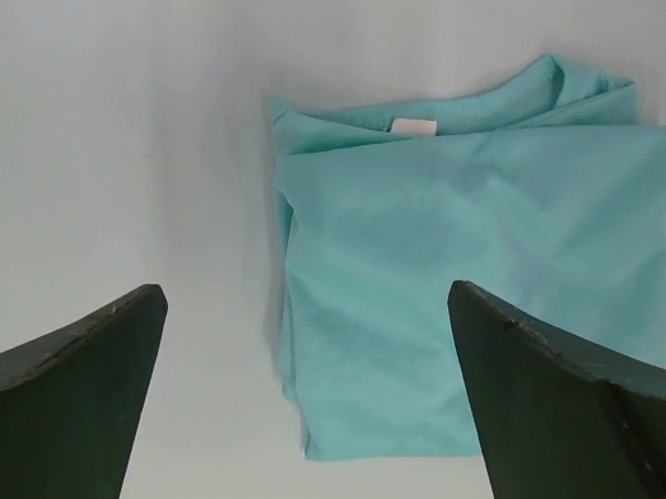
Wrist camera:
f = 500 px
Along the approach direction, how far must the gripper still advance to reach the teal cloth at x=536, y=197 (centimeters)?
10.5 centimeters
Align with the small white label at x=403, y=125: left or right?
Right
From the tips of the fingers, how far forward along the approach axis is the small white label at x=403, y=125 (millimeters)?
144 millimeters
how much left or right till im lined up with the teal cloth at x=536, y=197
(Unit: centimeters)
Right: 12.5 centimeters
